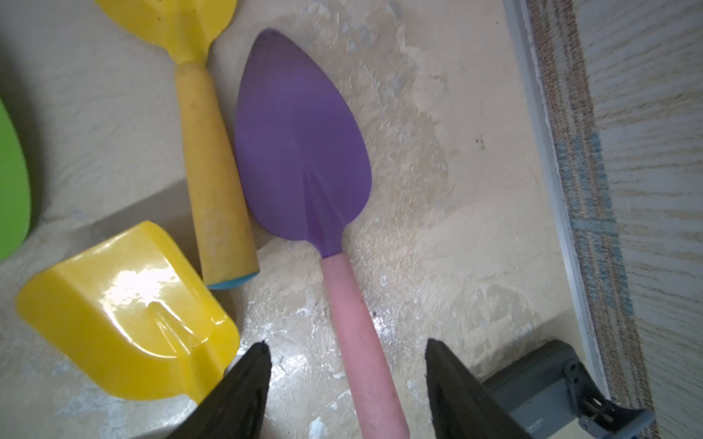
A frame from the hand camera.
| the yellow handle max extent | 104 millimetres |
| measured depth of the yellow shovel at (x=179, y=25) | 128 millimetres |
